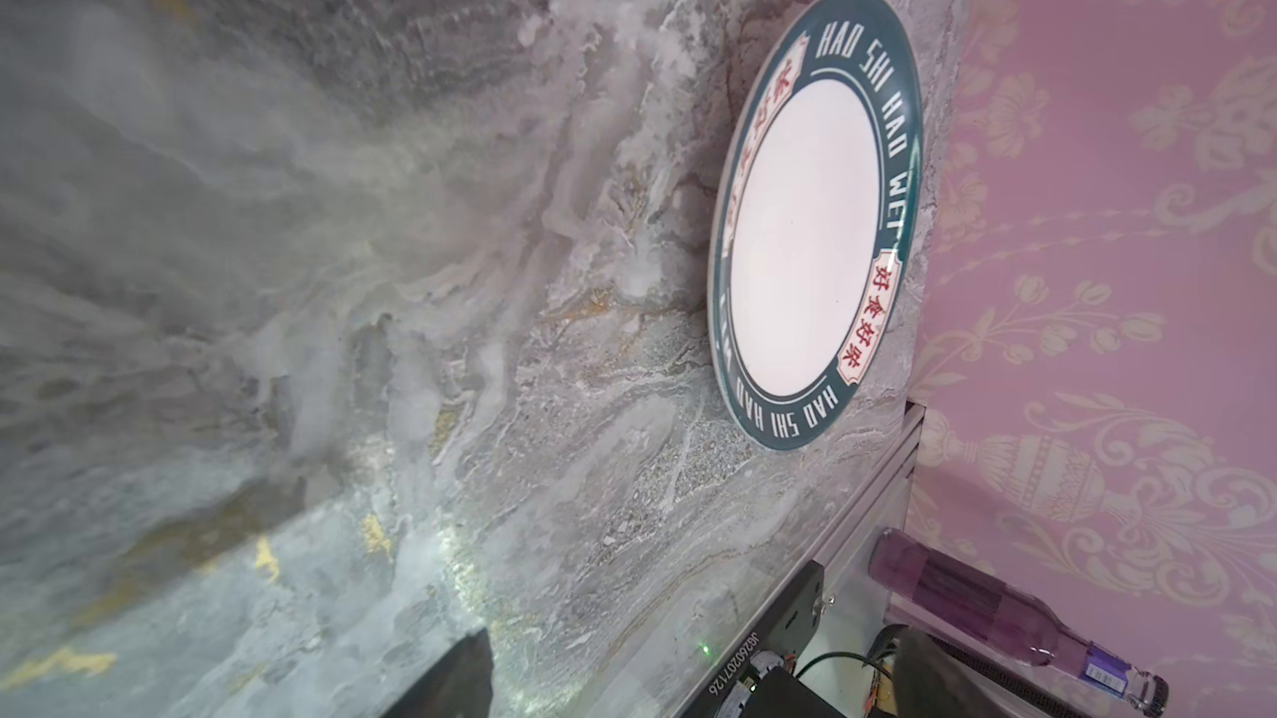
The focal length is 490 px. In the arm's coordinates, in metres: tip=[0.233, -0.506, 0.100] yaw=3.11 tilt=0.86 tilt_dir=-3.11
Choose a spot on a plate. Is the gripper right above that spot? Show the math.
Plate: pixel (822, 173)
Where the gripper would land: (490, 492)
Gap right in the image ~ 0.174 m
Gap up in the image ~ 0.074 m
Image right, in the arm's axes = (cos(yaw), sin(yaw)) = (cos(3.11), sin(3.11)) = (-1.000, 0.032)
Image up, in the arm's axes = (-sin(yaw), cos(yaw)) = (-0.032, -1.000)
Move = gap right * image right + gap up * image up = 0.174 * (-1.000, 0.032) + 0.074 * (-0.032, -1.000) = (-0.176, -0.068) m
New position = tip + move = (0.233, -0.506) + (-0.176, -0.068) = (0.057, -0.574) m
Length of the move = sqrt((-0.176)**2 + (-0.068)**2) = 0.189 m
Lined up (within 0.02 m)? 0.189 >= 0.02, so no
